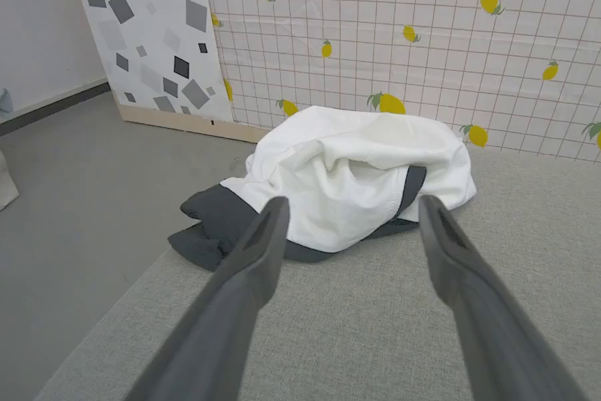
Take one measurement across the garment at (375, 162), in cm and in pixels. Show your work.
True span: about 20.6 cm
Endpoints: (246, 205), (455, 136)
Span in the image = sqrt((455 - 246)^2 + (205 - 136)^2) = 220 px
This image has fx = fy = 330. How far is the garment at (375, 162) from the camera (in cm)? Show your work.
Distance = focal length * true span / span in the image = 330 * 20.6 / 220 = 30.9 cm
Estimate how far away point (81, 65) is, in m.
1.574
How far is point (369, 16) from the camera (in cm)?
87.7
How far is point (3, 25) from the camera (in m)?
1.259
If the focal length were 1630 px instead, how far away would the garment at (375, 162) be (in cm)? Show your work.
Distance = focal length * true span / span in the image = 1630 * 20.6 / 220 = 152.6 cm
